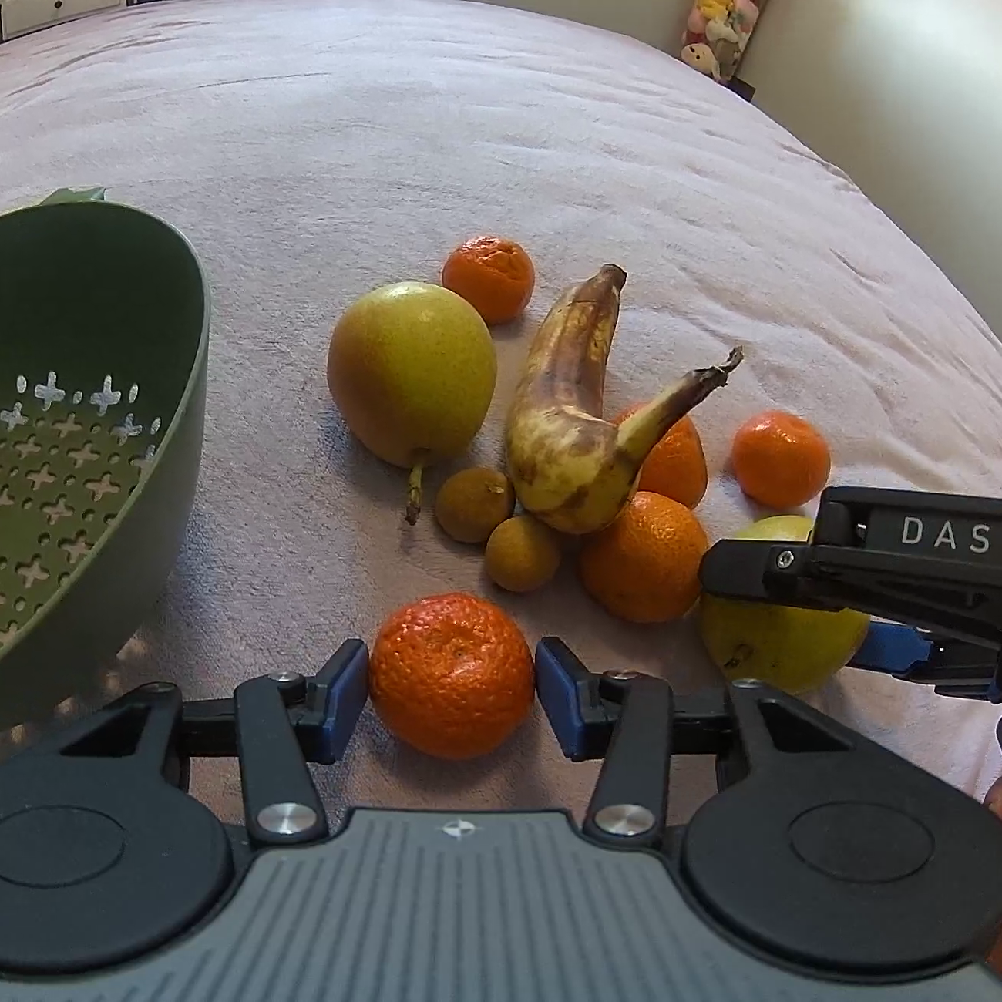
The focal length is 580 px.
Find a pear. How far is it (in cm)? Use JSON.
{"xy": [409, 356], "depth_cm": 18.6}
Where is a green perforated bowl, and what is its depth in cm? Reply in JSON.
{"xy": [24, 374], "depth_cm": 19.7}
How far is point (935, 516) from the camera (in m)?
0.09
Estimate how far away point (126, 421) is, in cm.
20.5
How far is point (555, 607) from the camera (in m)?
0.20
